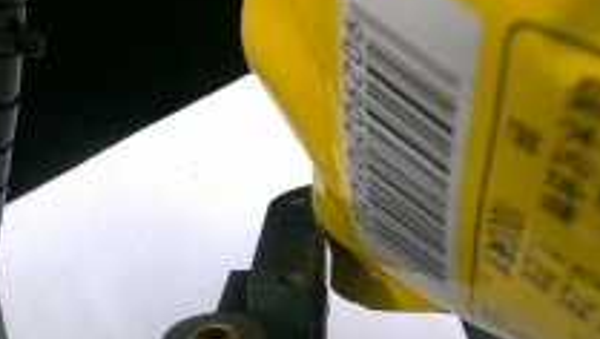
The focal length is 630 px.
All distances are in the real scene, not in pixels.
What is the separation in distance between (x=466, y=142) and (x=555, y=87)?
0.034 ft

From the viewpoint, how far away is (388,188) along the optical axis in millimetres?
65

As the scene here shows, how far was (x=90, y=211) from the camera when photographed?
0.352 meters

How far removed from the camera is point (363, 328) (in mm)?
245

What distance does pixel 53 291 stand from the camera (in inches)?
12.35

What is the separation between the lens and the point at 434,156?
57 mm

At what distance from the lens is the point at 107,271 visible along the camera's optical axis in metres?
0.314

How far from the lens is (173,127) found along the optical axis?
1.269ft

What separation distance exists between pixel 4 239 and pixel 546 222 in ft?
1.169

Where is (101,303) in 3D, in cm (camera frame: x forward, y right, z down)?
(29.9, -9.3, 6.3)

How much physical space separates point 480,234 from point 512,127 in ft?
0.043

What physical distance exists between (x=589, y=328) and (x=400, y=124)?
0.026m

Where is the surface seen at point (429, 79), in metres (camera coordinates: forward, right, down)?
(0.053, 0.011, -0.008)

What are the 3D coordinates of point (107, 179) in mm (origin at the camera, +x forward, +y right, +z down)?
(369, -110, 6)

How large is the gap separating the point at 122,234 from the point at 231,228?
0.206 ft

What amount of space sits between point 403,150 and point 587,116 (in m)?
0.019

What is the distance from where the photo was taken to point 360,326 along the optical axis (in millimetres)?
247

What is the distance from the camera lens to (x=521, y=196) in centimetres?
5.2
